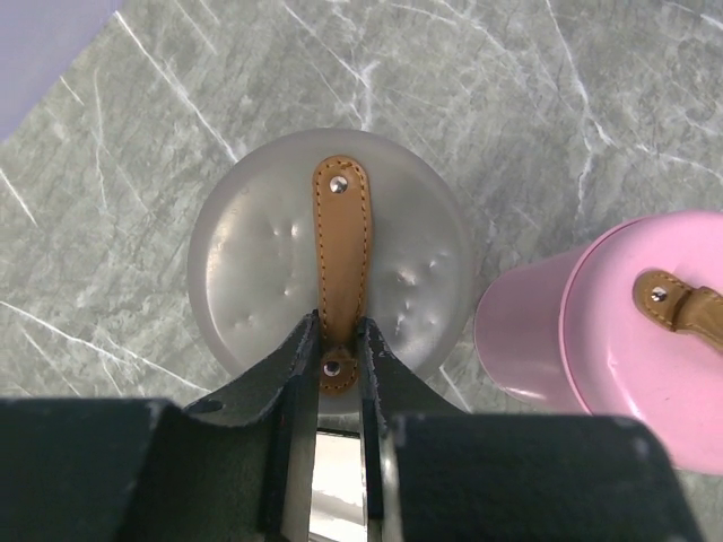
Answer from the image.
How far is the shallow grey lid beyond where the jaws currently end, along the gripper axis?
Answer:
About 21 millimeters, forward only.
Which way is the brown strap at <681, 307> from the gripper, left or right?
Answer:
Right, I think.
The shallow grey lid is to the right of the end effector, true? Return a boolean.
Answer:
false
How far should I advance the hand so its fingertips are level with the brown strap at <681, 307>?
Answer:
14 millimeters in the pointing direction.
